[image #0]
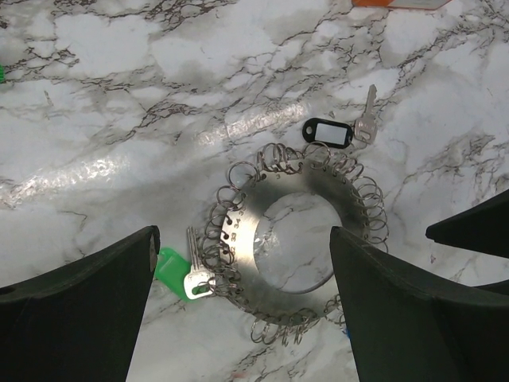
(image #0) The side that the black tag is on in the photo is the right.
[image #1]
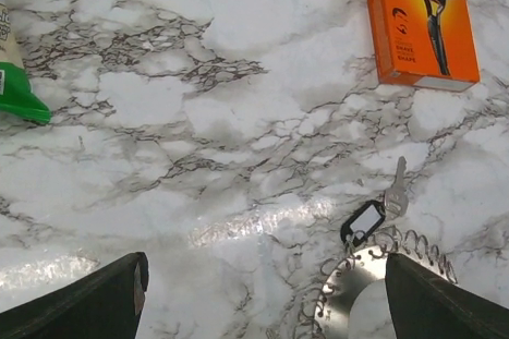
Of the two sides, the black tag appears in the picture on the right.
